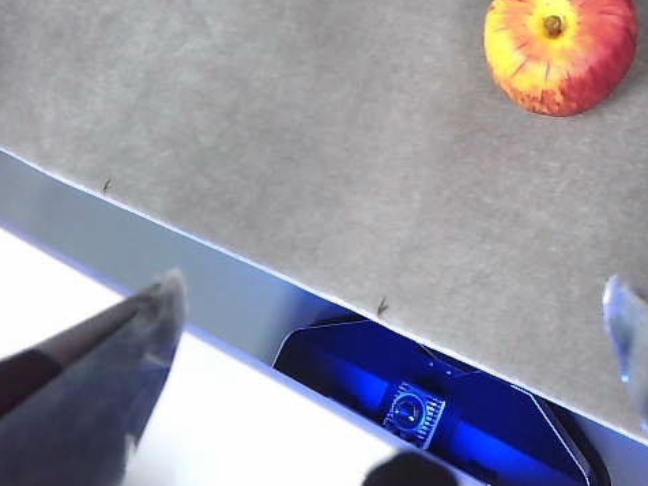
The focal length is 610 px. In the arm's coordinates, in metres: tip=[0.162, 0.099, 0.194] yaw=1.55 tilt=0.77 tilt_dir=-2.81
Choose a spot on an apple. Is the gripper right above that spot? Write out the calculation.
Apple: at (560, 30)
Spot straight below the gripper: (514, 350)
Error right in the image: about 0.036 m
Error up in the image: about 0.136 m
Image right, in the arm's axes = (cos(yaw), sin(yaw)) = (cos(1.55), sin(1.55)) = (0.021, 1.000)
Image up, in the arm's axes = (-sin(yaw), cos(yaw)) = (-1.000, 0.021)
Move = error right * image right + error up * image up = 0.036 * (0.021, 1.000) + 0.136 * (-1.000, 0.021) = (-0.135, 0.039) m
Goal = tip + move = (0.162, 0.099) + (-0.135, 0.039) = (0.027, 0.138) m
Distance to move = sqrt((-0.135)^2 + 0.039^2) = 0.141 m
Lined up (within 0.02 m)? 0.141 >= 0.02, so no
